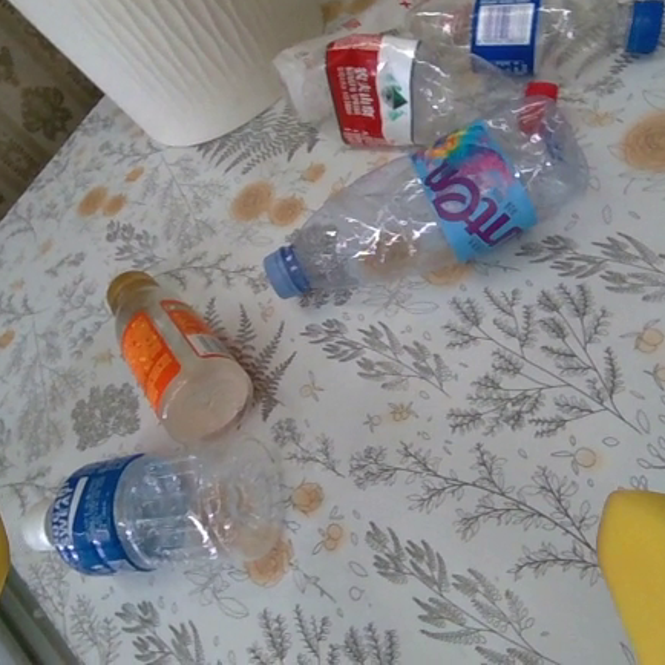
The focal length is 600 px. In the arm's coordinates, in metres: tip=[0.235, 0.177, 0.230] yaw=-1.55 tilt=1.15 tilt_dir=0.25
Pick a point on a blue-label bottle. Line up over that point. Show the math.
Blue-label bottle: at (146, 504)
Spot straight below the gripper: (540, 662)
Offset right in the image ≈ -0.169 m
Offset up in the image ≈ 0.076 m
Image right, in the arm's axes = (cos(yaw), sin(yaw)) = (cos(-1.55), sin(-1.55)) = (0.021, -1.000)
Image up, in the arm's axes = (-sin(yaw), cos(yaw)) = (1.000, 0.021)
Move = offset right × image right + offset up × image up = -0.169 × (0.021, -1.000) + 0.076 × (1.000, 0.021) = (0.072, 0.171) m
Goal = tip + move = (0.235, 0.177) + (0.072, 0.171) = (0.307, 0.348) m
Length of the move = √(0.072² + 0.171²) = 0.186 m
Lined up before the move (within 0.02 m)? 0.186 ≥ 0.02, so no
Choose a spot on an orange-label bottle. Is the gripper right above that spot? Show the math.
Orange-label bottle: at (176, 366)
Spot straight below the gripper: (540, 662)
Offset right in the image ≈ -0.154 m
Offset up in the image ≈ 0.151 m
Image right, in the arm's axes = (cos(yaw), sin(yaw)) = (cos(-1.55), sin(-1.55)) = (0.021, -1.000)
Image up, in the arm's axes = (-sin(yaw), cos(yaw)) = (1.000, 0.021)
Move = offset right × image right + offset up × image up = -0.154 × (0.021, -1.000) + 0.151 × (1.000, 0.021) = (0.148, 0.157) m
Goal = tip + move = (0.235, 0.177) + (0.148, 0.157) = (0.383, 0.334) m
Length of the move = √(0.148² + 0.157²) = 0.216 m
Lined up (within 0.02 m)? 0.216 ≥ 0.02, so no
